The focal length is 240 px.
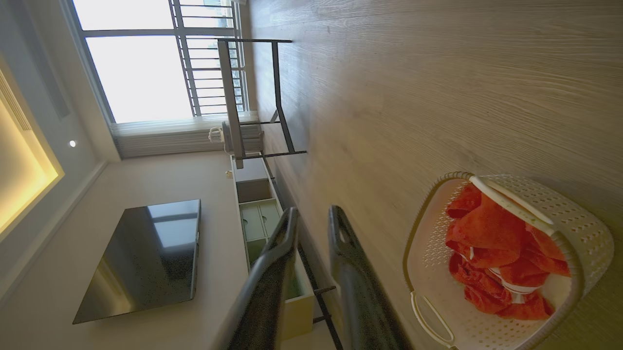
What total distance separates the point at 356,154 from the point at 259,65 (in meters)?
2.618

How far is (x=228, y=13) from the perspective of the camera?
3.207 metres

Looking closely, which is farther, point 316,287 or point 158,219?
point 158,219

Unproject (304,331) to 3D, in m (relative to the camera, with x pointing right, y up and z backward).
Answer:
(-0.045, -1.009, -1.536)

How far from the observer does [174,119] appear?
3.476 m

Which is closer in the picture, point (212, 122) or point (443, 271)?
point (443, 271)

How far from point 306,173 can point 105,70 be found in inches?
126.18

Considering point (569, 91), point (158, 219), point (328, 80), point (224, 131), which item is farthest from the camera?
point (224, 131)

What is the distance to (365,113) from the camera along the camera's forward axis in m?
0.869

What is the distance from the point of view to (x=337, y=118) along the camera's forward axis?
43.22 inches

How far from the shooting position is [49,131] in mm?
2360

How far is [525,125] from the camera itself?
1.278 feet

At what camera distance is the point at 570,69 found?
1.056 feet

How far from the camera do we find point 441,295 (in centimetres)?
47.8

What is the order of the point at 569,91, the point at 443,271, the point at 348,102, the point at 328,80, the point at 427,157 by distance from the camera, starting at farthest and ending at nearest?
1. the point at 328,80
2. the point at 348,102
3. the point at 427,157
4. the point at 443,271
5. the point at 569,91

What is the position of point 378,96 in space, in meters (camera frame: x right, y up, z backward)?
(0.218, 0.250, -0.779)

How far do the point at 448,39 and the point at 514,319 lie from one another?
0.559 metres

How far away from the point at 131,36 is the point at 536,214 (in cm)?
407.1

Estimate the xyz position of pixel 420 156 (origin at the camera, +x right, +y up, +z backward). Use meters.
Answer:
(0.286, 0.047, -0.632)

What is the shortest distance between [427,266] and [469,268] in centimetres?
7.6

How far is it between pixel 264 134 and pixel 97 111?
2072 mm

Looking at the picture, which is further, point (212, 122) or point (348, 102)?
point (212, 122)

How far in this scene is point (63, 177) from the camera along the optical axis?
8.052 ft
